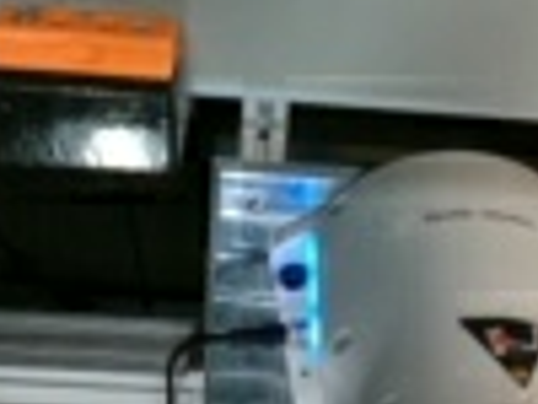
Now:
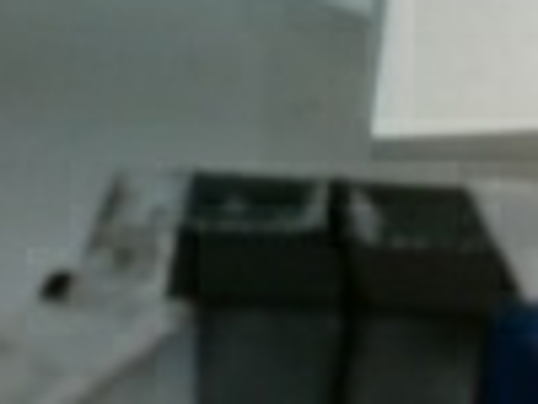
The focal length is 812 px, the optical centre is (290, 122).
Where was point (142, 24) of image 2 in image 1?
out of view
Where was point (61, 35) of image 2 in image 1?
out of view
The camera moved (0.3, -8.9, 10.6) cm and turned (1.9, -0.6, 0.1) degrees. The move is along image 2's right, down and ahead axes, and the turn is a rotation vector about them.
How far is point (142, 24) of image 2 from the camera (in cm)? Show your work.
Same point in image 1: out of view, so can't triangulate
Depth by eye ≈ 11.3 cm
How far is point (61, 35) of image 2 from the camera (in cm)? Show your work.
Same point in image 1: out of view, so can't triangulate
Depth by eye ≈ 11.4 cm
